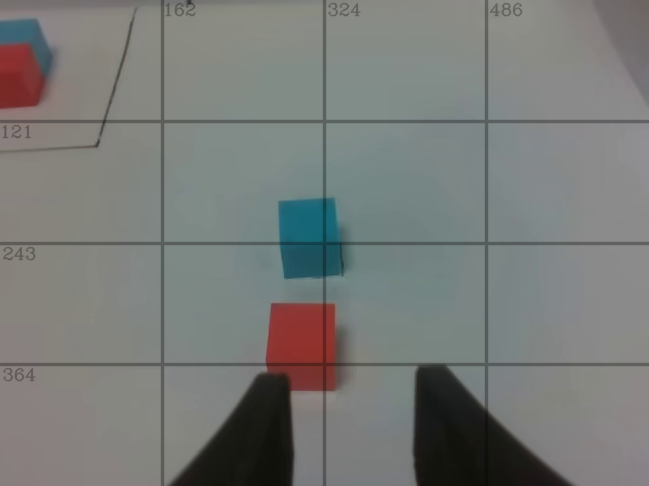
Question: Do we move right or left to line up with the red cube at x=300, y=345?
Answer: left

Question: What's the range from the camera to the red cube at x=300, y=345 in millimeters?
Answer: 366

